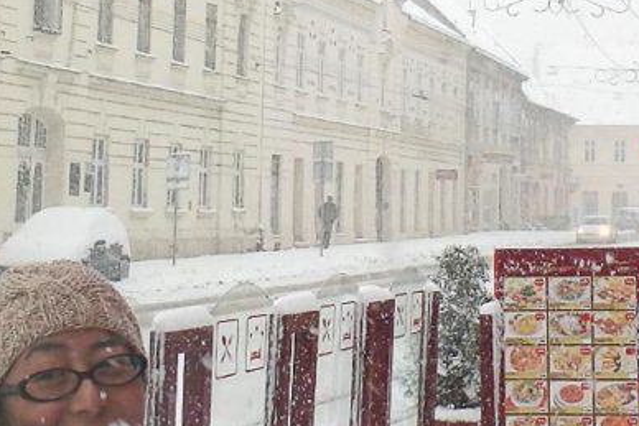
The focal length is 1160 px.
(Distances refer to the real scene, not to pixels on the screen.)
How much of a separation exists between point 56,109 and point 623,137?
58.4 m

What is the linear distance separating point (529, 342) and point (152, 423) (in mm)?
3023

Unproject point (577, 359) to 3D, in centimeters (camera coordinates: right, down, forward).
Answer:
(164, 93, 729)

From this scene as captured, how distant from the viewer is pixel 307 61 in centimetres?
3844

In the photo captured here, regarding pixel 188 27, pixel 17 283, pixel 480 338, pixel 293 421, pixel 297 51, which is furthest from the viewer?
pixel 297 51

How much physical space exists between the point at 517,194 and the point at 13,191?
4018 centimetres

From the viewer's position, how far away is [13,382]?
1606mm

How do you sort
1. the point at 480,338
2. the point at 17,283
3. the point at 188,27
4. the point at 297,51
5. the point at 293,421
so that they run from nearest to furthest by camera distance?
1. the point at 17,283
2. the point at 293,421
3. the point at 480,338
4. the point at 188,27
5. the point at 297,51

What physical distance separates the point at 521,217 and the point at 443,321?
54510 mm

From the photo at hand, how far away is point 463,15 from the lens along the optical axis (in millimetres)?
57414

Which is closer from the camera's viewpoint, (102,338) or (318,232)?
(102,338)

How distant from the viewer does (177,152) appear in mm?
31061

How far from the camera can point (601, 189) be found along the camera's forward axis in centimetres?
7920

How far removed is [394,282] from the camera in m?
23.5

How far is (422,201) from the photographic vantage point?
48.7m

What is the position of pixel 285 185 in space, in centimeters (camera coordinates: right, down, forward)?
(-109, -90, 3763)

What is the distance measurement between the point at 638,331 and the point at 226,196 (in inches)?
1064

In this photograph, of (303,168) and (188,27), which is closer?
(188,27)

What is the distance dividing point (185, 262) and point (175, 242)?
2.58 feet

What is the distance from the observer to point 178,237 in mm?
30811

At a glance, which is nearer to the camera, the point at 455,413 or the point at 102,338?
the point at 102,338

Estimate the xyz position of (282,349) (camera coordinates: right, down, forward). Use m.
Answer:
(-0.20, 0.74, 6.20)

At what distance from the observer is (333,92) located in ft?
133
